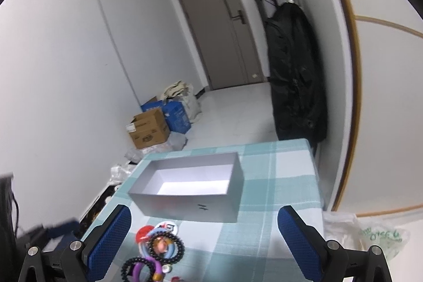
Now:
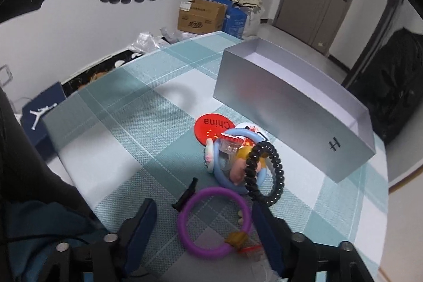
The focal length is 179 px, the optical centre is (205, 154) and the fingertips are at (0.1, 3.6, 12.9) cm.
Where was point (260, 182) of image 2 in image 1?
[169, 252]
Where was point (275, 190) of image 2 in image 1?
[177, 253]
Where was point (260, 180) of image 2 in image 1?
[169, 251]
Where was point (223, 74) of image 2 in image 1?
[139, 203]
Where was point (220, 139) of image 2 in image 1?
[142, 241]
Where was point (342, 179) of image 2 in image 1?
[236, 219]
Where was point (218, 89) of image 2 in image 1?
[144, 211]
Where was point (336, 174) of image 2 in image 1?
[229, 218]
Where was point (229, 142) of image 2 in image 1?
[144, 241]
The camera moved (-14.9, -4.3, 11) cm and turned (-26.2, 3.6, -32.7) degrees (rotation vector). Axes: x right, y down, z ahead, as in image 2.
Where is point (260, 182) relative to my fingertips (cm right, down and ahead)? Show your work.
Same point in image 1: (169, 252)
Lens distortion: too large to triangulate
Estimated depth ≈ 14.1 cm
Right of the camera ≈ 4.5 cm
Down from the camera ≈ 2.2 cm
From the fingertips = (right, down, depth) - fingertips = (4.5, 2.2, 14.1) - (0.1, 3.6, 12.9) = (4.4, -1.4, 1.2) cm
If I closed now, would that point be between the fingertips? maybe
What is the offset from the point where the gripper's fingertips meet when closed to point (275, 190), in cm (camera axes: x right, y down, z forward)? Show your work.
Same point in image 1: (177, 253)
Lens distortion: too large to triangulate
Estimated depth ≈ 13.8 cm
Right of the camera ≈ 5.8 cm
Down from the camera ≈ 2.9 cm
From the fingertips = (right, down, depth) - fingertips = (5.8, 2.9, 13.8) - (0.1, 3.6, 12.9) = (5.7, -0.7, 0.9) cm
If I closed now, would that point be between the fingertips? no
